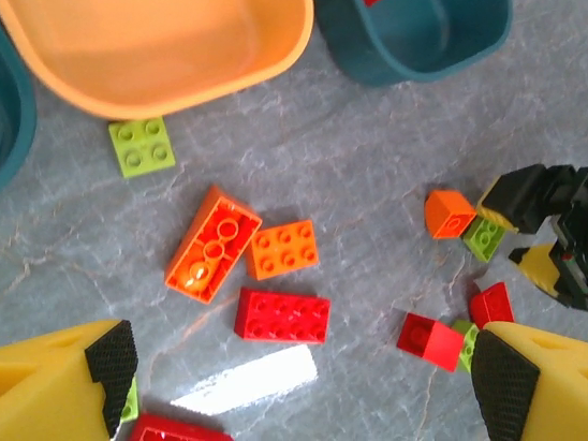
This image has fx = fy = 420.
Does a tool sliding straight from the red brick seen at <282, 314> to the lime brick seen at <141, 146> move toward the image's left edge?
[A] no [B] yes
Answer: B
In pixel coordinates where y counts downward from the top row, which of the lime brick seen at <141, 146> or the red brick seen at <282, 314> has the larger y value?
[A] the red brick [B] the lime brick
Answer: A
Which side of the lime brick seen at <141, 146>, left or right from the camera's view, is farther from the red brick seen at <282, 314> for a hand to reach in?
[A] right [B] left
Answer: B
